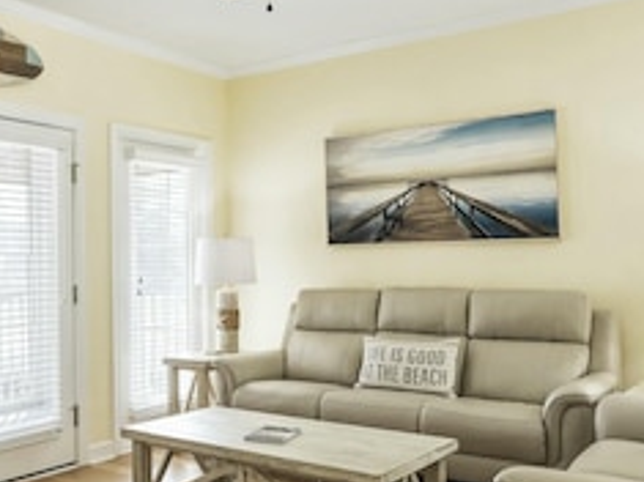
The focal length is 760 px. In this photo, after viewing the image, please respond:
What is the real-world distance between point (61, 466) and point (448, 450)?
221 cm

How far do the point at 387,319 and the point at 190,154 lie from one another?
176cm

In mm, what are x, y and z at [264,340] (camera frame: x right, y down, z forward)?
(-436, 712, 5365)

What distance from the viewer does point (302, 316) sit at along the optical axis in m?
4.88

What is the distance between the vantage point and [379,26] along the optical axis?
15.6 feet

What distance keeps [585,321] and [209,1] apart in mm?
2570

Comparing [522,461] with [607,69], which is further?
[607,69]

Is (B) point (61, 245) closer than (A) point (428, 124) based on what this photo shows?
Yes

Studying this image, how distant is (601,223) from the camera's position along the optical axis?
443 centimetres

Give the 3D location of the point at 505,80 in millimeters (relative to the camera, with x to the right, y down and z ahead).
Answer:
(984, -897, 4670)

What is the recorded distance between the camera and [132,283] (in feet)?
15.3

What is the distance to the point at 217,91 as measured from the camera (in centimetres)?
550

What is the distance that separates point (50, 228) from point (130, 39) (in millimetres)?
1327

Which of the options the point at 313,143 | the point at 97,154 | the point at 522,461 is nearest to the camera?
the point at 522,461

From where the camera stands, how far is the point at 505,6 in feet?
15.0

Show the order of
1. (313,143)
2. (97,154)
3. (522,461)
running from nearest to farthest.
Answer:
(522,461) → (97,154) → (313,143)

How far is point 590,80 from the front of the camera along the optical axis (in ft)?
14.7

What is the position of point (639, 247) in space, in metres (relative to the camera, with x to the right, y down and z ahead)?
(1.58, 0.05, 4.34)

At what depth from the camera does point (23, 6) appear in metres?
3.88

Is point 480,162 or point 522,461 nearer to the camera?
point 522,461

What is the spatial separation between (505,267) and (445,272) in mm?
346

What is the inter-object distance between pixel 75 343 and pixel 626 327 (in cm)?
298

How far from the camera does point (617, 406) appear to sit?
135 inches
